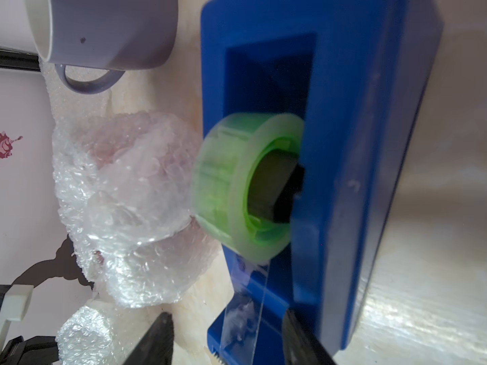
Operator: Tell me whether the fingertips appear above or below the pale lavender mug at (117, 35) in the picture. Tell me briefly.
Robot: The fingertips appear below the pale lavender mug at (117, 35) in the picture.
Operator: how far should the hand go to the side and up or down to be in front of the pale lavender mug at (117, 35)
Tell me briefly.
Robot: About 7.9cm left and 11.0cm up.
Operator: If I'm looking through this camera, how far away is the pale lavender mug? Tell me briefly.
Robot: Estimated at 15.8cm.
